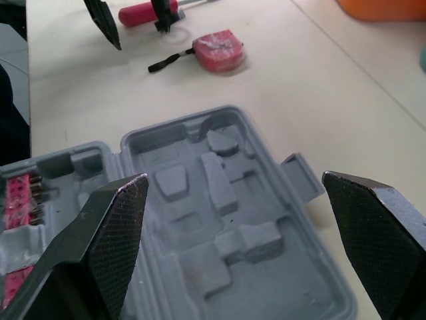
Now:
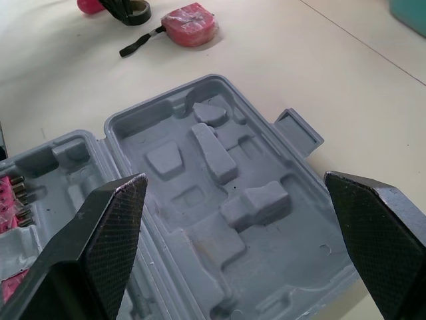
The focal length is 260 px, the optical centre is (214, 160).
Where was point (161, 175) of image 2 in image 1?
[165, 195]
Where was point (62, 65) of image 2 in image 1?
[94, 73]
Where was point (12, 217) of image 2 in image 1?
[25, 215]
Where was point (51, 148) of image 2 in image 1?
[70, 155]
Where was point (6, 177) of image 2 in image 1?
[26, 175]
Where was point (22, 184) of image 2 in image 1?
[39, 184]
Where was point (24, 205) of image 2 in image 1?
[38, 204]
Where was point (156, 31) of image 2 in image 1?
[186, 52]
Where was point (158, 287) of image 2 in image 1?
[143, 306]
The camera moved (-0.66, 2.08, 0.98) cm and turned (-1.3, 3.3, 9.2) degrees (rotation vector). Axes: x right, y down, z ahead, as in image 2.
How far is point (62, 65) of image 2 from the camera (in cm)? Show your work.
Match in image 1: (94, 73)
Lens distortion: small
Corrected for the turn = (94, 73) rotated by (1.3, -3.3, -9.2) degrees = (61, 86)
Shift in y = 86 - 65 = 21 px
Pixels from centre = 86 - 160 = -74 px
Depth = (focal length × move down - pixels from centre × move ahead) / shift = (260 × 2.08 - (-74) × 0.98) / 21 = (540.8 - (-72.52)) / 21 = 613.32 / 21 = 29.2 cm
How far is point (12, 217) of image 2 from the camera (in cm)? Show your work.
Match in image 1: (25, 215)
Lens distortion: small
Corrected for the turn = (25, 215) rotated by (1.3, -3.3, -9.2) degrees = (14, 243)
Shift in y = 243 - 217 = 26 px
Pixels from centre = 243 - 160 = 83 px
Depth = (focal length × move down - pixels from centre × move ahead) / shift = (260 × 2.08 - 83 × 0.98) / 26 = (540.8 - 81.34) / 26 = 459.46 / 26 = 17.7 cm
